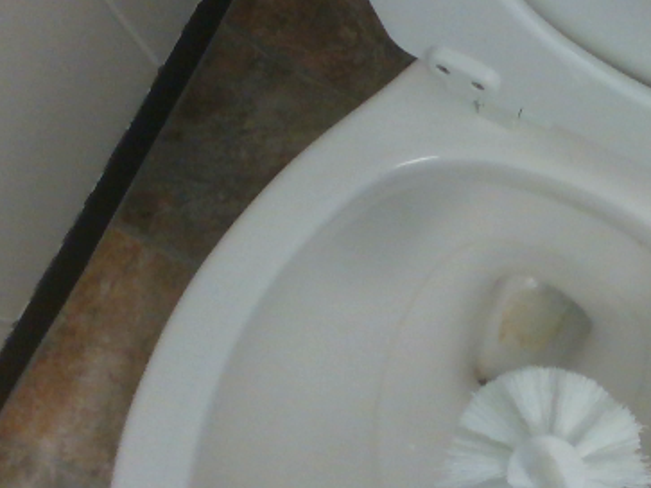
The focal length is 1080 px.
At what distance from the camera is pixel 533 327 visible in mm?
828

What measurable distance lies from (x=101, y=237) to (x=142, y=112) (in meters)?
0.119

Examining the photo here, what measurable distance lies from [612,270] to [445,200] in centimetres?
13.8

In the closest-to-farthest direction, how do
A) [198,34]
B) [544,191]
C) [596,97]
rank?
[596,97], [544,191], [198,34]

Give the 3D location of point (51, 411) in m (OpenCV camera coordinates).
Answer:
(-0.227, 0.140, 0.934)

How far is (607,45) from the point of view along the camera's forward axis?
0.465 metres

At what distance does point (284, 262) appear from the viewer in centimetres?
56.4

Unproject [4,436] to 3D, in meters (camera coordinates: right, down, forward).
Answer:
(-0.264, 0.160, 0.934)

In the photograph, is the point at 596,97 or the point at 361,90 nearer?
the point at 596,97

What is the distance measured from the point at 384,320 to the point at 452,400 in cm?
8.8

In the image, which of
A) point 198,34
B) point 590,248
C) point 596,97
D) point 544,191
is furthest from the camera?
point 198,34

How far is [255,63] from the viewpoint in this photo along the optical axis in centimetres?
95.6

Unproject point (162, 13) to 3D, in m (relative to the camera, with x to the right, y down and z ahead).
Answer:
(-0.125, -0.178, 0.849)

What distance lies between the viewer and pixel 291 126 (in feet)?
3.112

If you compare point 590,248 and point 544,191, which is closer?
point 544,191

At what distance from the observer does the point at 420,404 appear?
74.7cm

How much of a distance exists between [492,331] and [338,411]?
0.168 meters

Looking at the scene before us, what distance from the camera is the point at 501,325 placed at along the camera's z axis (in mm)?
824

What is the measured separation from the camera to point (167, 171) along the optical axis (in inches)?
37.38

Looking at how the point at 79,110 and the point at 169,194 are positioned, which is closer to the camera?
the point at 79,110

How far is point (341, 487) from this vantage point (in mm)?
691

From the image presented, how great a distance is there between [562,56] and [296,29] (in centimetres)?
51.1

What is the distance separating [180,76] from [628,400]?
45.9 cm
